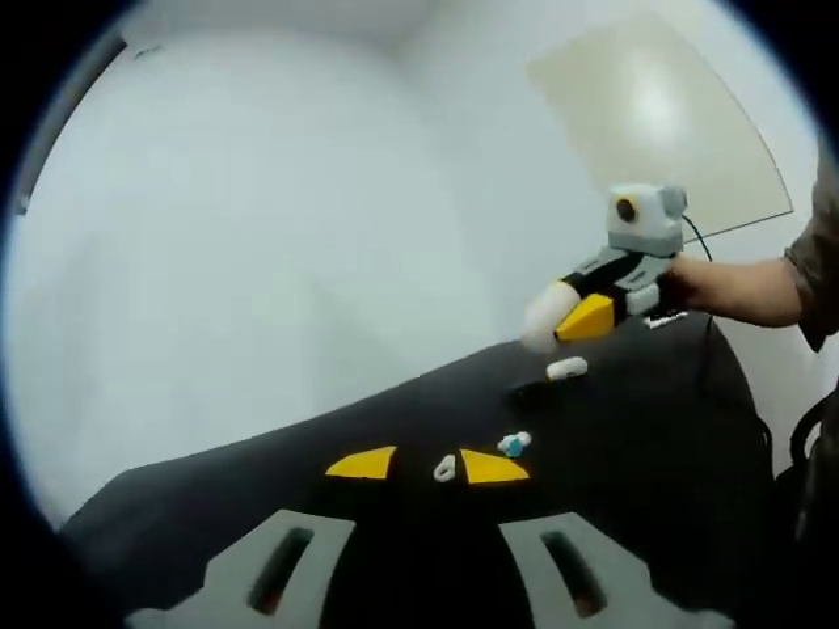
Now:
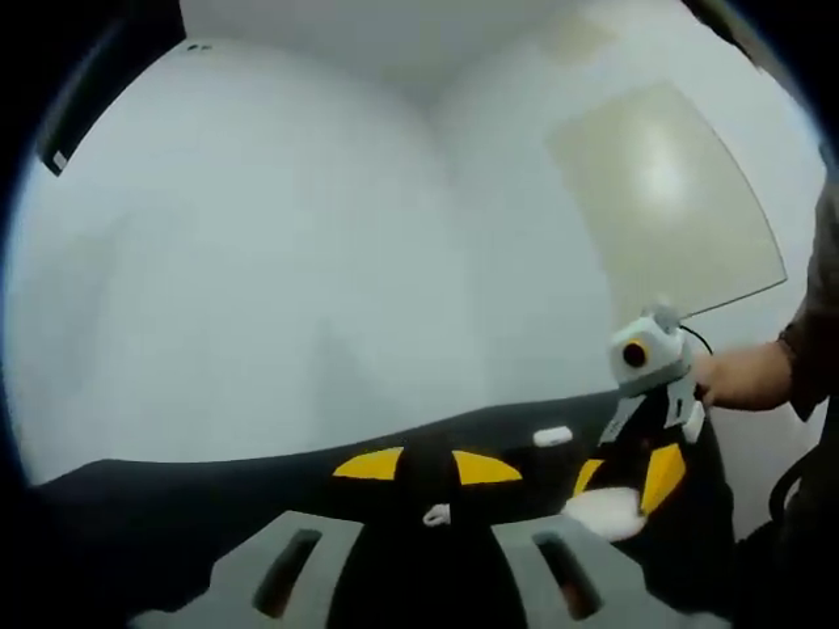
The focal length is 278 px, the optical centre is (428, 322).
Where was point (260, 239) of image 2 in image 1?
[240, 209]
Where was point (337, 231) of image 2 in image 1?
[319, 186]
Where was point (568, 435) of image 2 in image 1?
[583, 366]
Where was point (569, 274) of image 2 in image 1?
[566, 204]
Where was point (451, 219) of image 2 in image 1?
[437, 159]
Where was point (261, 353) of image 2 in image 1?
[257, 322]
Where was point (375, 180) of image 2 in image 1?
[352, 130]
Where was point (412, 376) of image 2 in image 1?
[414, 322]
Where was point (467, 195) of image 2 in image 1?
[451, 134]
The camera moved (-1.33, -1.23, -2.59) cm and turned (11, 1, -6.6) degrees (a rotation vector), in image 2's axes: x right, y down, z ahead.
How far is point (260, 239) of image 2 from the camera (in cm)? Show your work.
In image 1: (240, 209)
Lens distortion: too large to triangulate
Depth by eye ≈ 58.7 cm
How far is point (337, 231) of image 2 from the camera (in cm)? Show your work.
In image 1: (319, 186)
Lens distortion: too large to triangulate
Depth by eye ≈ 73.8 cm
